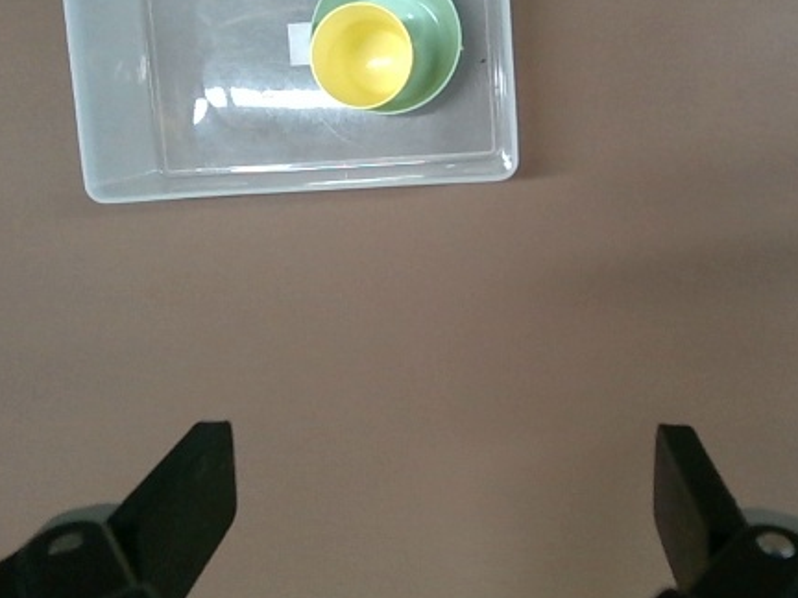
How far forward of the tool tip is the cup at x=359, y=56, along the tool axis? In cm, please.
about 38.9 cm
Lateral offset direction of the cup at x=359, y=56 relative to the TCP: left or right?
left
What up/down adjustment of the end effector, in its own frame, centers it on the cup at x=359, y=56? In cm, please.
up 13.6 cm
